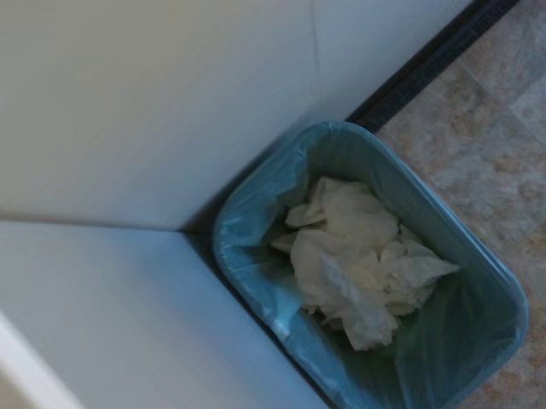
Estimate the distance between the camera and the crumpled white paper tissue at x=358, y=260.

79.6 cm

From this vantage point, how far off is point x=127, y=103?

32.4 cm

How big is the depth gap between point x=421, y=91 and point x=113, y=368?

69.2 cm

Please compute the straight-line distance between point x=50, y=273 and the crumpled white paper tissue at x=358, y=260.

54.6 cm

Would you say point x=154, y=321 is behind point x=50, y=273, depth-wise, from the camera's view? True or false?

true

